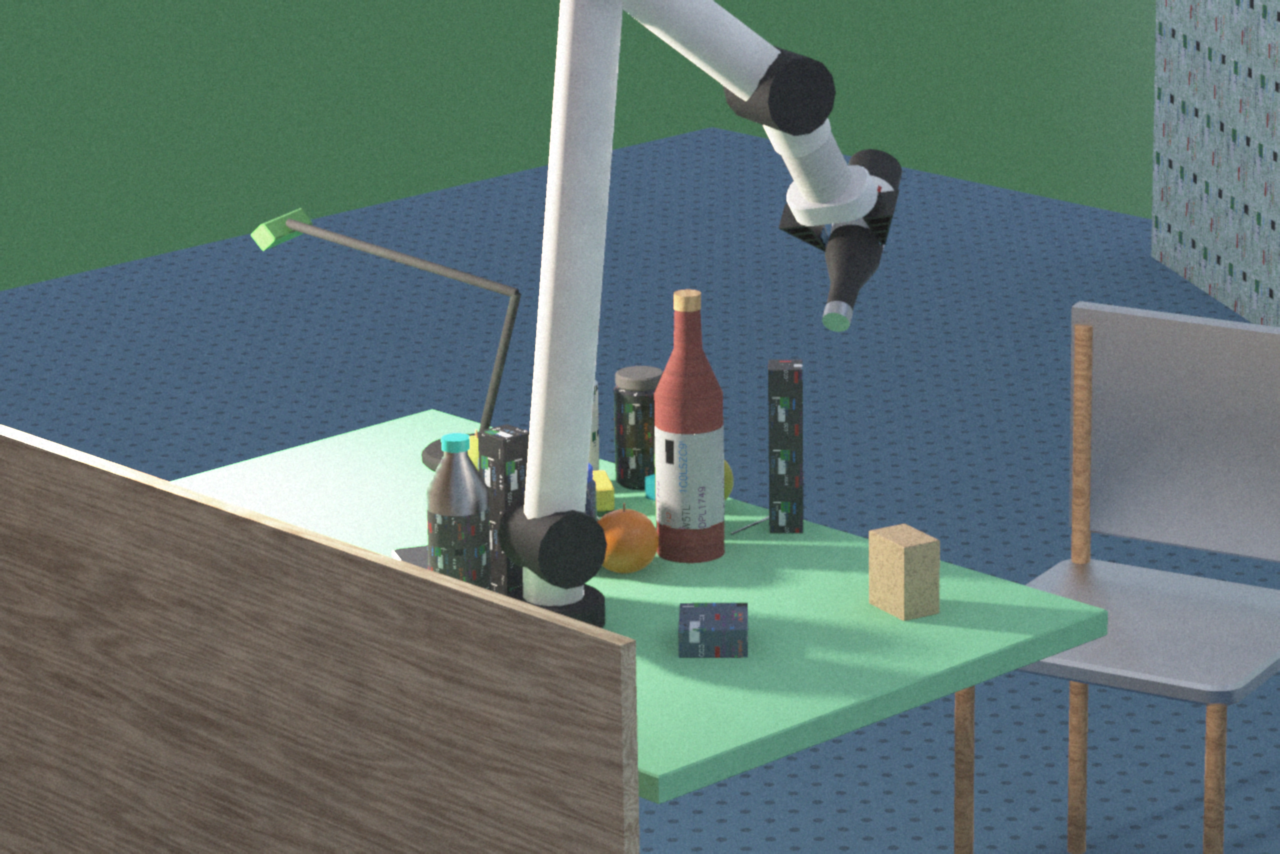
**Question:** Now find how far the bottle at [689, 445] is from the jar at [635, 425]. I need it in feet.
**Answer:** 0.9 ft

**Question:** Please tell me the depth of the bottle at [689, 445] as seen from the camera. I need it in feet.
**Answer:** 15.0 ft

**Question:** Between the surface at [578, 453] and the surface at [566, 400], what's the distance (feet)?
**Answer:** 0.2 ft

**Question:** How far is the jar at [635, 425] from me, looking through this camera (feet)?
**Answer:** 15.9 ft

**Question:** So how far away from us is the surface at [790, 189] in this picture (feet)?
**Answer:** 14.6 ft

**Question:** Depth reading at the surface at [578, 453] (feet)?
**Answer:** 14.2 ft

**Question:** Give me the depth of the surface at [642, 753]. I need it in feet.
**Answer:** 13.3 ft

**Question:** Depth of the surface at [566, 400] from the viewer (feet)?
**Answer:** 14.2 ft

